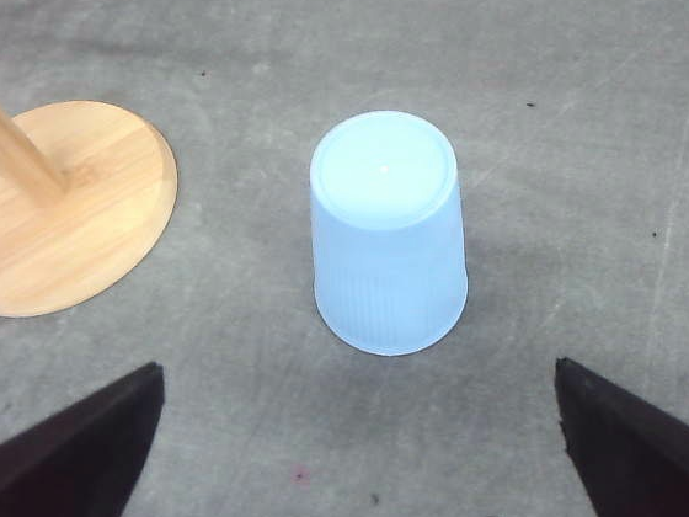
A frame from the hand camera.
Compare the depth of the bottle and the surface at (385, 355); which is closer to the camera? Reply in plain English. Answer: No bottle in view, so I can't say.
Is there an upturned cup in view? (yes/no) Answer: yes
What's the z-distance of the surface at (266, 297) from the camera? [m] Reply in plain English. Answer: I'd say 0.313 m.
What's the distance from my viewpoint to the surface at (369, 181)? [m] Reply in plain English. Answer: 0.209 m, roughly.
